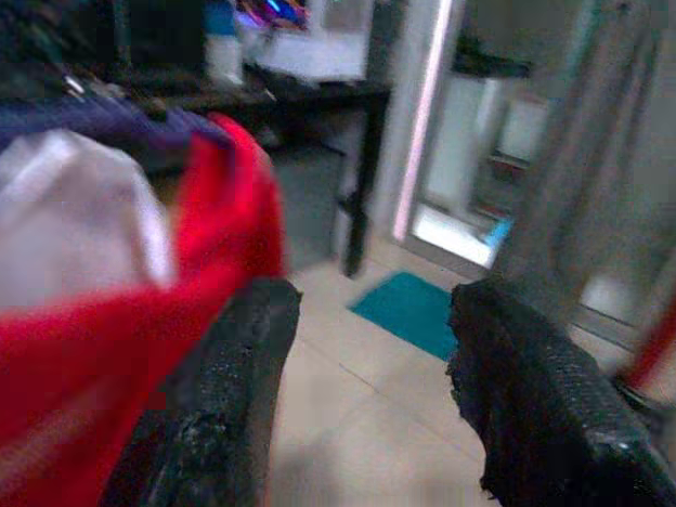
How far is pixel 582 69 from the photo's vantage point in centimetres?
111.0

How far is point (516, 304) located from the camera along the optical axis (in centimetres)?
8.4

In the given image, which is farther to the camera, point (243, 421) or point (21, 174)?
point (21, 174)

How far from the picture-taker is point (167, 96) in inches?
32.69

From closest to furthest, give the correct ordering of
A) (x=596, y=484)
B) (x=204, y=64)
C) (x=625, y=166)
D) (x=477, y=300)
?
(x=596, y=484) → (x=477, y=300) → (x=204, y=64) → (x=625, y=166)

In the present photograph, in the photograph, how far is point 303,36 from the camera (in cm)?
102.3

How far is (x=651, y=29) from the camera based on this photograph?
3.339 feet

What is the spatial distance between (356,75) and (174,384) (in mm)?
1200

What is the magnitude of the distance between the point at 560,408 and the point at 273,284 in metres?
0.056

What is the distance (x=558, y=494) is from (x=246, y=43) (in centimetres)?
123.2

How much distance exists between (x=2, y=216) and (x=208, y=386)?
0.526 feet

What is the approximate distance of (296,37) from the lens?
3.400 ft

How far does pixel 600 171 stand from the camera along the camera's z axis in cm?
111.2

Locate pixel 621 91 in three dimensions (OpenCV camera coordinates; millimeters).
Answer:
(708, -405, 1075)

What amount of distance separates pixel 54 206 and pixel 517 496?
0.639 ft

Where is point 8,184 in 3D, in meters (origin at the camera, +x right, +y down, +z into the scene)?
(-0.130, -0.027, 0.171)

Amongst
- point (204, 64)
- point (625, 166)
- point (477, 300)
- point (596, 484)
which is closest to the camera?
point (596, 484)

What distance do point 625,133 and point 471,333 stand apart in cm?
125.3

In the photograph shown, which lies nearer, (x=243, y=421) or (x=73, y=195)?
(x=243, y=421)

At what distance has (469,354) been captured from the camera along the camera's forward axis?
0.291ft

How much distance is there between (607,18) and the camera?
1.057 m

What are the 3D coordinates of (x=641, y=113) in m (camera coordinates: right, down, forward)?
(0.758, -0.350, 1.074)

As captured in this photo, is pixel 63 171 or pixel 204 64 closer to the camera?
pixel 63 171
